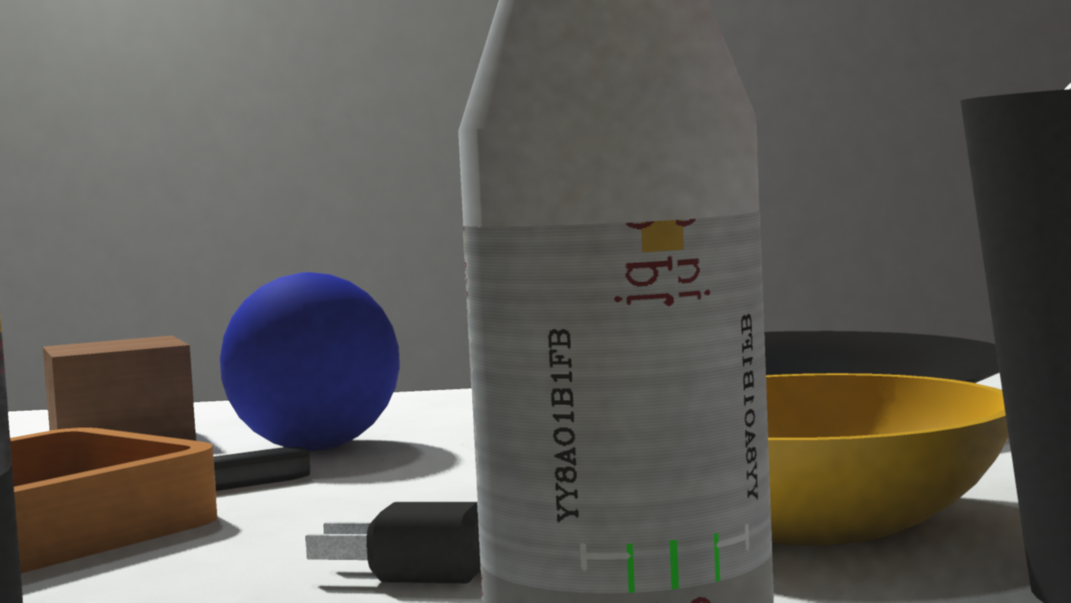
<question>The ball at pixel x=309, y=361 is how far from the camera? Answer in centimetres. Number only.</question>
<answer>53.1</answer>
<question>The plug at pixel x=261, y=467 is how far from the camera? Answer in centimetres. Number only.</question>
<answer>50.3</answer>
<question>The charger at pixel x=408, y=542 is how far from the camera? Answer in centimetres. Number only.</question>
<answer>36.9</answer>
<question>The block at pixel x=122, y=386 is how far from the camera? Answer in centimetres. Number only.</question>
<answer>58.3</answer>
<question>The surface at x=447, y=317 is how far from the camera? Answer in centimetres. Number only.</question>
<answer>338.1</answer>
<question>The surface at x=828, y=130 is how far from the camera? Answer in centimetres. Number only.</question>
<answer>353.3</answer>
